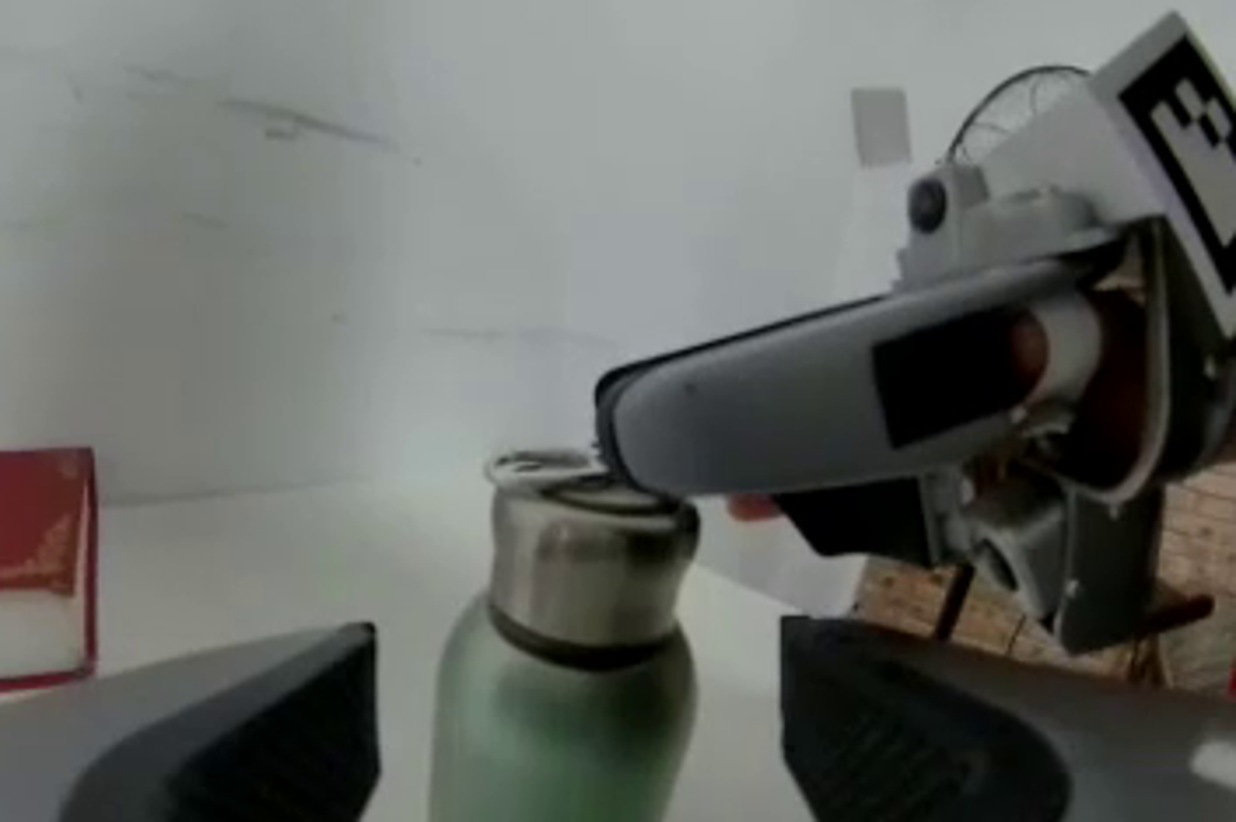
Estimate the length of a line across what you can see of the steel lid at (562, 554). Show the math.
Physical size ≈ 4.7 cm
Edges: (491, 554), (695, 554)
Apparent size = 695 - 491 = 204 px
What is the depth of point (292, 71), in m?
0.329
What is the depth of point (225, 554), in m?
0.292
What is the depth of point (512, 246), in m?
0.514
